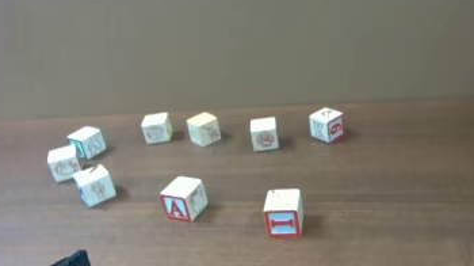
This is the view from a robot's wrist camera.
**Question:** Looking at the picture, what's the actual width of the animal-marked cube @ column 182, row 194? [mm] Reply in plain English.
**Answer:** A grasp on the animal-marked cube @ column 182, row 194 requires a jaw opening of about 41 mm.

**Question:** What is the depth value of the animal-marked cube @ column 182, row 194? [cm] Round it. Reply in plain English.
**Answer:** In this image, the depth of the animal-marked cube @ column 182, row 194 is roughly 41 cm.

